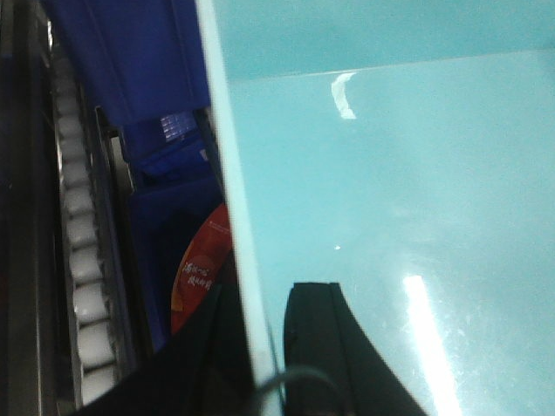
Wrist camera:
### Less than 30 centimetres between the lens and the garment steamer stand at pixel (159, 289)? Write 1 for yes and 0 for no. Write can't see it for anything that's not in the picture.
can't see it

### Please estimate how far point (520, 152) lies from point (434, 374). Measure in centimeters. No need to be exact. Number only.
12

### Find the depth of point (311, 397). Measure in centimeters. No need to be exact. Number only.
7

